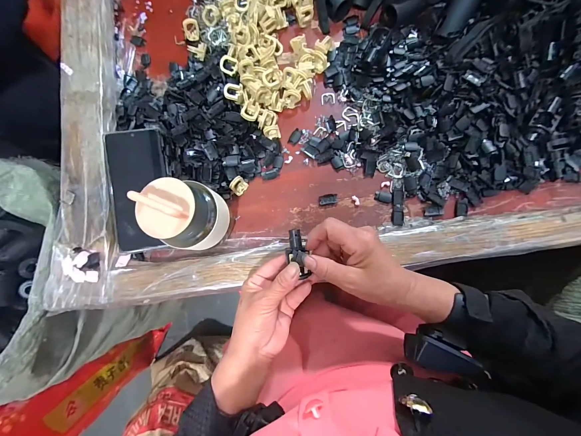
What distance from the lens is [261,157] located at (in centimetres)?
36.3

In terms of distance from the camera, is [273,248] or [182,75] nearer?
[273,248]

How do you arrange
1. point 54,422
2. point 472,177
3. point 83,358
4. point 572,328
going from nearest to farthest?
point 572,328, point 472,177, point 83,358, point 54,422

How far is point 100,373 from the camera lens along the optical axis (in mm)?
719

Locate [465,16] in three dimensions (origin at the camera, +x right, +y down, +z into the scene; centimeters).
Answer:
(21.3, -24.5, 31.7)

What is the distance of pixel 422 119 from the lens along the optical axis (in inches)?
13.18

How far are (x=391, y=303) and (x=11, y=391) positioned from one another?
0.520 m

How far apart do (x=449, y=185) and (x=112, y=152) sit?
0.445 meters

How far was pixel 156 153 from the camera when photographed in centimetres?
36.2

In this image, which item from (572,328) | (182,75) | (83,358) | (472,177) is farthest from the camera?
(83,358)

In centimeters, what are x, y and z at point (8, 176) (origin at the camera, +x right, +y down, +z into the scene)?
(-40.9, -6.0, 37.7)

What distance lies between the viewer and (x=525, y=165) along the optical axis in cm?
31.1

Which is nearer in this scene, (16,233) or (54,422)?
(16,233)

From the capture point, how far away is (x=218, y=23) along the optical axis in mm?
381

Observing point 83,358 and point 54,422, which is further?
point 54,422

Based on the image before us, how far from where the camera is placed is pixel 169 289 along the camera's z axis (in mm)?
336

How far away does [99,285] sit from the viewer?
34.2 cm

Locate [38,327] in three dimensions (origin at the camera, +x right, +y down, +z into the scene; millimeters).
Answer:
(-340, 147, 352)

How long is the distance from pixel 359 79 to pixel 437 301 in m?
0.294

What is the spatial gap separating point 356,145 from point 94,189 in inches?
14.01

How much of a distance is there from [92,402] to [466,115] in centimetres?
98.7

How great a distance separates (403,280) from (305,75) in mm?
289

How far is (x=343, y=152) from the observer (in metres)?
0.352
